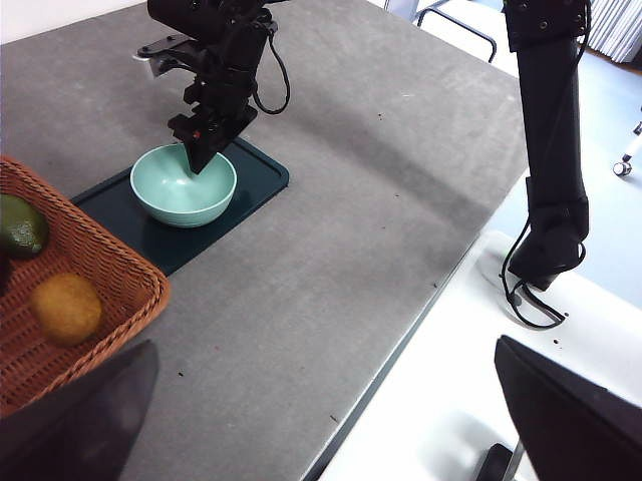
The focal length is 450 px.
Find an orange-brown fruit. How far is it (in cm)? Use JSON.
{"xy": [66, 310], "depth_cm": 41.9}
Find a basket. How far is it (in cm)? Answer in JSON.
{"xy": [91, 272], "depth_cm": 48.7}
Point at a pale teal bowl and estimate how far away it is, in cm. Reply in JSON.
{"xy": [183, 184], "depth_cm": 59.8}
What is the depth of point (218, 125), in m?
0.543
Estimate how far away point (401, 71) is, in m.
0.912
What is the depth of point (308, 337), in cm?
50.6
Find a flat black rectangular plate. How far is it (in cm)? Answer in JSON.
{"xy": [256, 173], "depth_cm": 65.1}
